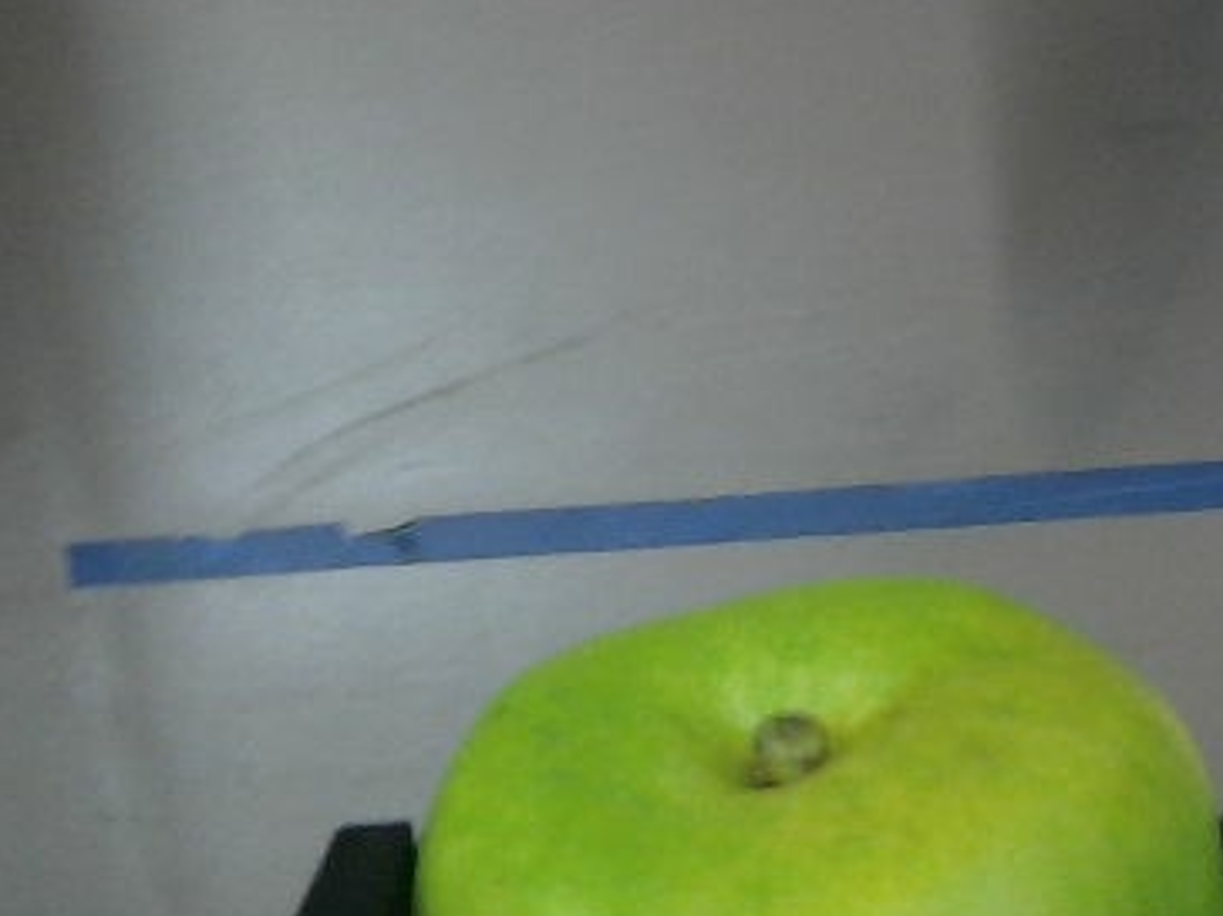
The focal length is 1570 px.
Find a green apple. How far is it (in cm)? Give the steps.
Pixel: (850, 846)
Endpoints: (422, 848), (1221, 848)
Size in pixels = 1221 − 422 = 799 px
Physical size ≈ 7.4 cm
Distance = focal length × physical size / size in pixels = 1570 × 7.4 / 799 = 14.5 cm
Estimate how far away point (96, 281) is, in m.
0.312
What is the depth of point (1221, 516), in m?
0.306
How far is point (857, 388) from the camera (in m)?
0.305
